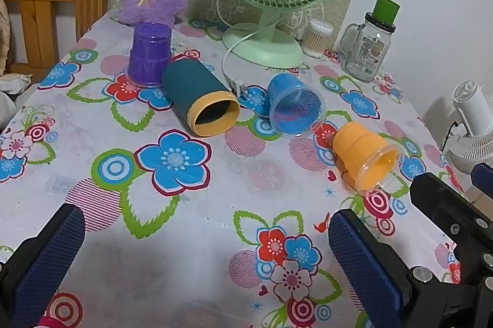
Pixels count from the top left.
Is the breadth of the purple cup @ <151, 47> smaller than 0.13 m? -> Yes
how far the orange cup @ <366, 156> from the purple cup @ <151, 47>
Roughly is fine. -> Around 0.30 m
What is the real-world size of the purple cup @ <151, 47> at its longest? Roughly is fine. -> Around 0.09 m
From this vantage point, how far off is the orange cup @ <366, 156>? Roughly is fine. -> Around 0.31 m
